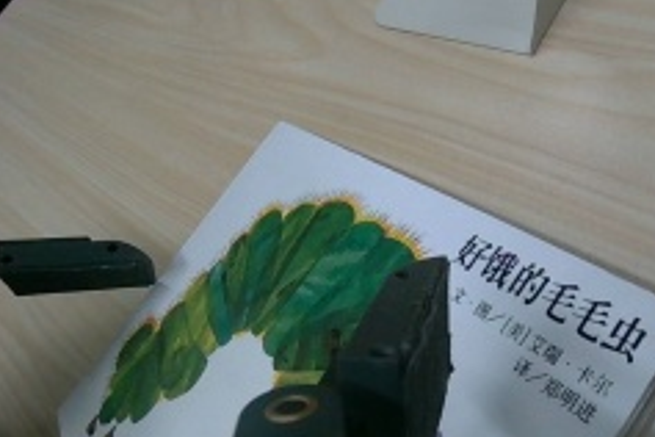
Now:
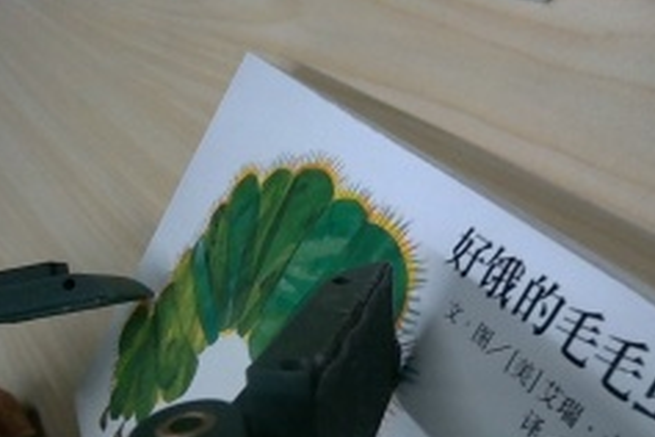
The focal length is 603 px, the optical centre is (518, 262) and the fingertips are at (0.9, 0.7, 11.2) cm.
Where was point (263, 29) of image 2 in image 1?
[287, 65]
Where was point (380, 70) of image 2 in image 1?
[394, 97]
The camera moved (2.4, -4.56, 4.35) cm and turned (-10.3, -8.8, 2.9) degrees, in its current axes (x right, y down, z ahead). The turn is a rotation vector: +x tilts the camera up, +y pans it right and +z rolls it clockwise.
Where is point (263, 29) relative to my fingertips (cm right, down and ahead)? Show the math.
In image 1: (287, 65)
Lens distortion: small
With the camera's turn undone = (287, 65) rotated by (10.3, 8.8, -2.9) degrees = (363, -40)
Shift in x = 363 − 263 = 100 px
Pixels from centre = 363 − 518 = -155 px
Depth = (focal length × move right − pixels from centre × move ahead) ÷ shift = (603 × 2.4 − (-155) × 4.35) ÷ 100 = (1447.2 − (-674.25)) ÷ 100 = 2121.45 ÷ 100 = 21.2 cm
Right of the camera = (x − centre x) × depth ÷ focal length = (263 − 518) × 21.2 ÷ 603 = -9.0 cm
Down from the camera = (y − centre y) × depth ÷ focal length = (29 − 262) × 21.2 ÷ 603 = -8.2 cm
From the fingertips = (right, down, depth) − fingertips = (-9.0, -8.2, 21.2) − (0.9, 0.7, 11.2) = (-9.9, -8.9, 10.0) cm
Between the fingers? no
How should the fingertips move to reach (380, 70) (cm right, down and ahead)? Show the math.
In image 1: (394, 97)
Lens distortion: small
With the camera's turn undone = (394, 97) rotated by (10.3, 8.8, -2.9) degrees = (472, -17)
Shift in x = 472 − 380 = 92 px
Pixels from centre = 472 − 518 = -46 px
Depth = (focal length × move right − pixels from centre × move ahead) ÷ shift = (603 × 2.4 − (-46) × 4.35) ÷ 92 = (1447.2 − (-200.1)) ÷ 92 = 1647.3 ÷ 92 = 17.9 cm
Right of the camera = (x − centre x) × depth ÷ focal length = (380 − 518) × 17.9 ÷ 603 = -4.1 cm
Down from the camera = (y − centre y) × depth ÷ focal length = (70 − 262) × 17.9 ÷ 603 = -5.7 cm
From the fingertips = (right, down, depth) − fingertips = (-4.1, -5.7, 17.9) − (0.9, 0.7, 11.2) = (-5.0, -6.4, 6.7) cm
Between the fingers? no
